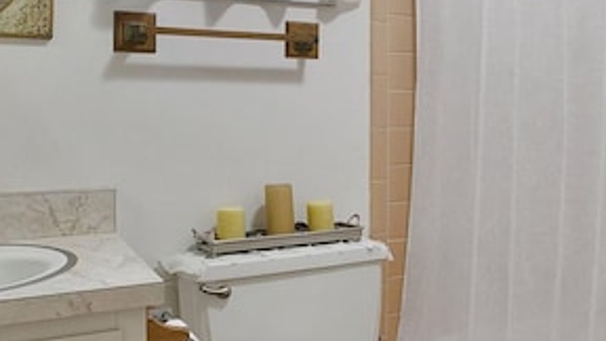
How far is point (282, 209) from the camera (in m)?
1.84
